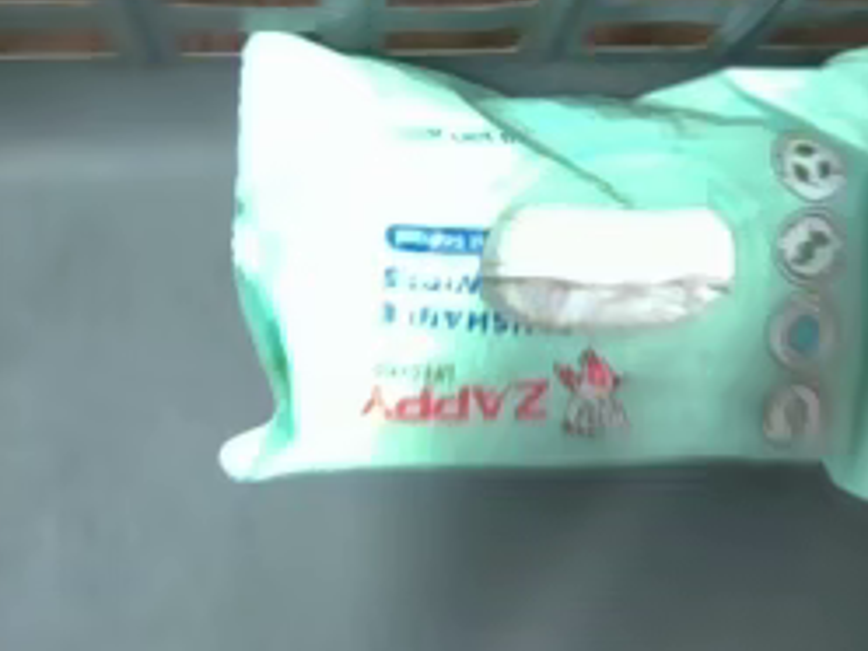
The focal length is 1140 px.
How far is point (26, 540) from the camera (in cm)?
20.8
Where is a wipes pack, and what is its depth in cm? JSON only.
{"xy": [572, 274], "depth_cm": 20.3}
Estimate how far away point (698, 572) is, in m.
0.224
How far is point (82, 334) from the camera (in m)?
0.214
